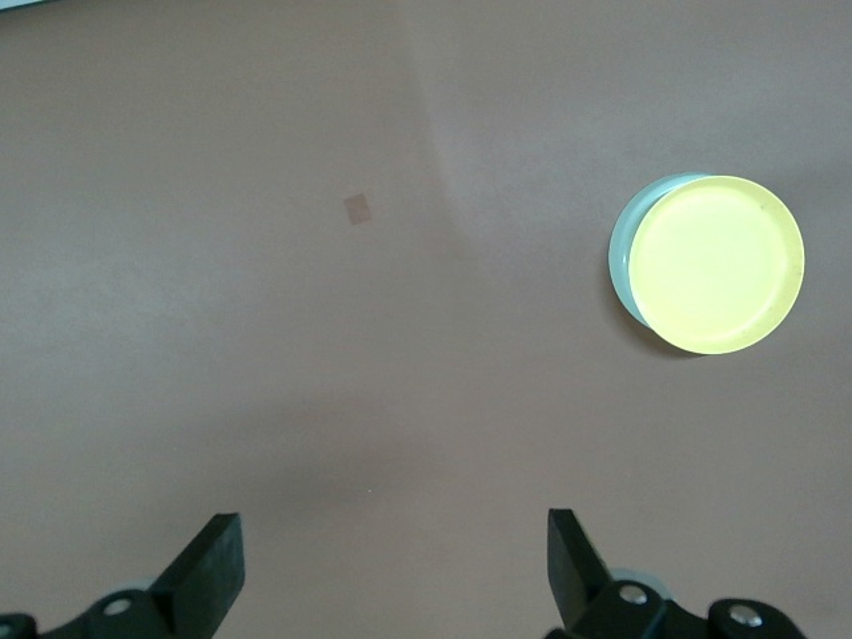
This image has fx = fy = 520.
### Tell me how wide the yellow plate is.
Approximately 17.9 cm.

